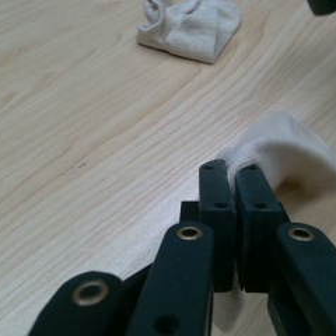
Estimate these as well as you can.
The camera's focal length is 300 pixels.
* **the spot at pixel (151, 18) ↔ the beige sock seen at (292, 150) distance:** 198 mm
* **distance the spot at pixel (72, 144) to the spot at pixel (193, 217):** 167 mm
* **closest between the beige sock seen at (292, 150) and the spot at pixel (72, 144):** The beige sock seen at (292, 150)
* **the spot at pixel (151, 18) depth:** 277 mm
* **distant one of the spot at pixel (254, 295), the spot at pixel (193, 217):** The spot at pixel (254, 295)
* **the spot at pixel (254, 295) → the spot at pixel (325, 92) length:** 168 mm
